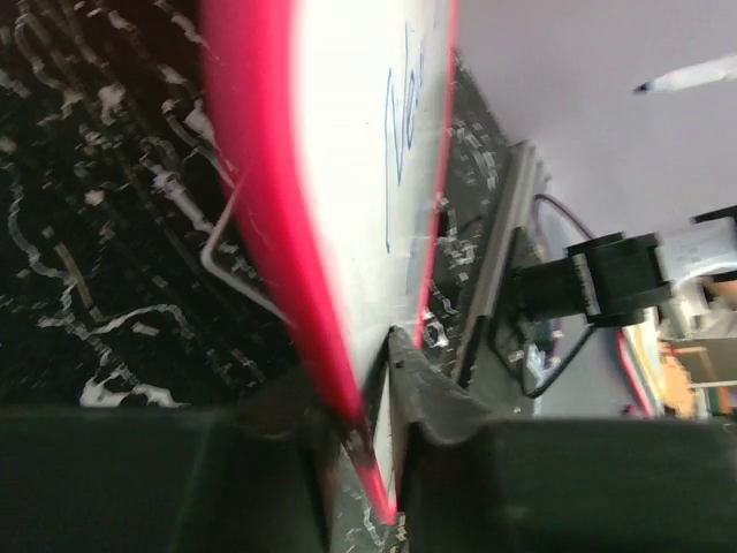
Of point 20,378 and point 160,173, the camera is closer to point 20,378.
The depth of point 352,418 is 9.2 cm.
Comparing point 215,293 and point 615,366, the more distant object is point 615,366.
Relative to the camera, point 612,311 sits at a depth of 42.1 cm.
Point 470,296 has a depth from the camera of 45.4 cm.
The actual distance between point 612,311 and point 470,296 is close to 13.2 cm.
